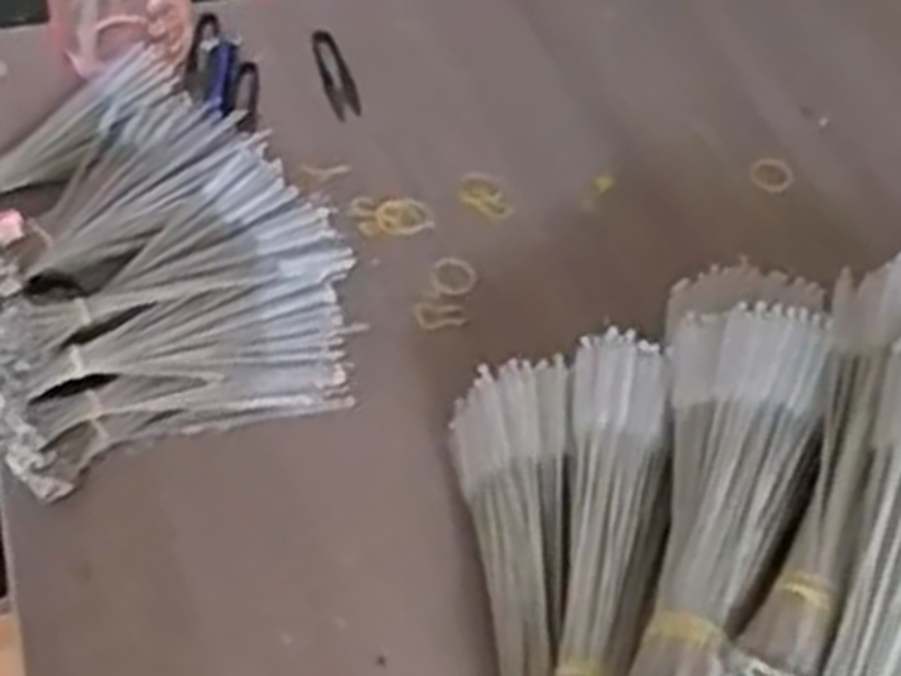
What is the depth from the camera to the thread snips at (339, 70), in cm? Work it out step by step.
Edge pixels: (318, 29), (347, 117)
Actual span across the line of sight ~ 7.3 cm
Apparent span = sqrt((347 - 318)**2 + (117 - 29)**2) = 93 px
Focal length ~ 1480 px
Depth = focal length * actual span / apparent span = 1480 * 7.3 / 93 = 116.2 cm
